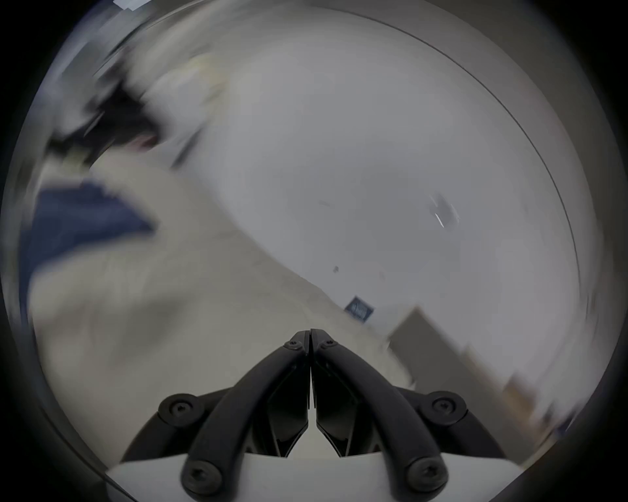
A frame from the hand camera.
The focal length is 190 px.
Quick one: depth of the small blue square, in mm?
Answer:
1215
